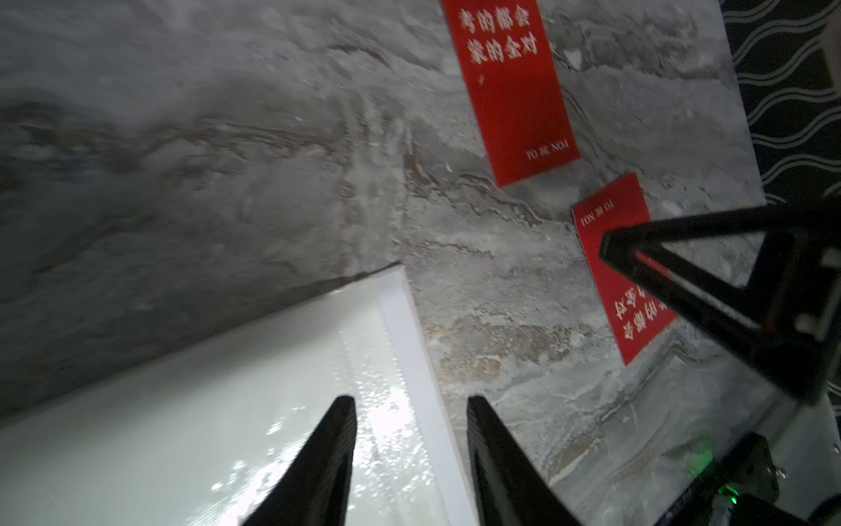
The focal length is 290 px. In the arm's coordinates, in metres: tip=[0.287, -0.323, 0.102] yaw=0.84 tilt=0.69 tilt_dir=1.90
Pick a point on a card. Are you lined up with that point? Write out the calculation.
Card: pixel (641, 314)
Going straight down, the gripper lands at: (362, 359)
Offset right in the image ~ 0.269 m
Offset up in the image ~ 0.013 m
Image right, in the arm's axes = (cos(yaw), sin(yaw)) = (cos(0.84), sin(0.84)) = (0.667, 0.745)
Image up, in the arm's axes = (-sin(yaw), cos(yaw)) = (-0.745, 0.667)
Move = offset right * image right + offset up * image up = 0.269 * (0.667, 0.745) + 0.013 * (-0.745, 0.667) = (0.170, 0.209) m
Target = tip + move = (0.287, -0.323) + (0.170, 0.209) = (0.457, -0.114) m
Length of the move = sqrt(0.170**2 + 0.209**2) = 0.269 m
Lined up (within 0.02 m)? 0.269 >= 0.02, so no
